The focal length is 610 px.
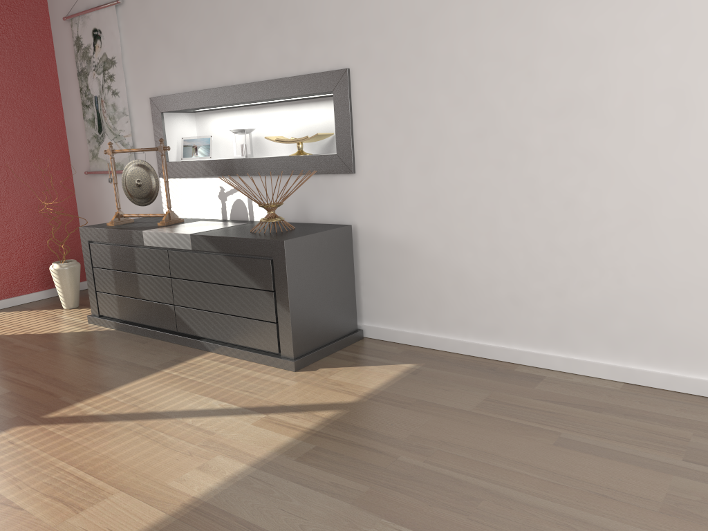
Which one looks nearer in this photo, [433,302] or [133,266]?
[433,302]

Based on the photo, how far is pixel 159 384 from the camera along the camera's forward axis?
9.01 ft

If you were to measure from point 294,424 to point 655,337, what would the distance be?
1.44 m

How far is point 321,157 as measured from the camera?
3.19m

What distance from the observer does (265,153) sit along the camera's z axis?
149 inches

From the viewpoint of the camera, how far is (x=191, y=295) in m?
3.19

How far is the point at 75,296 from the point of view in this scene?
13.9ft

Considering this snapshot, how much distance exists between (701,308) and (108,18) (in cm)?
384

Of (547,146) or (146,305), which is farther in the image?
(146,305)

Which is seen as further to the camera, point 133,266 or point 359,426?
point 133,266

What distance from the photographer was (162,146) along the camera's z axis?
351cm

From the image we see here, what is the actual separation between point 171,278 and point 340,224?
3.12ft

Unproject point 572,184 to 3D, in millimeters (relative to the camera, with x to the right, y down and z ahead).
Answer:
(880, -325, 2473)

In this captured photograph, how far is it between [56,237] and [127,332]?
5.00 ft

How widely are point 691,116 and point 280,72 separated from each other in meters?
1.99

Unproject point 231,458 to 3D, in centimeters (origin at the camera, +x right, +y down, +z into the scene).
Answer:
(-41, 65, 205)

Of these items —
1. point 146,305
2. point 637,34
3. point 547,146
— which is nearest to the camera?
point 637,34

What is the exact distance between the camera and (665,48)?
2.19 metres

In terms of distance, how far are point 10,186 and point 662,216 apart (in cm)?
415

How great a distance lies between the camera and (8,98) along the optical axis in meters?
4.29

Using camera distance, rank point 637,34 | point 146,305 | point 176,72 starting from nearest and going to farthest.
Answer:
point 637,34
point 146,305
point 176,72

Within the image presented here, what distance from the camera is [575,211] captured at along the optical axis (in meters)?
2.49

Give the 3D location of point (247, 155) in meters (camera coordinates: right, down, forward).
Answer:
(-0.64, -0.66, 3.69)
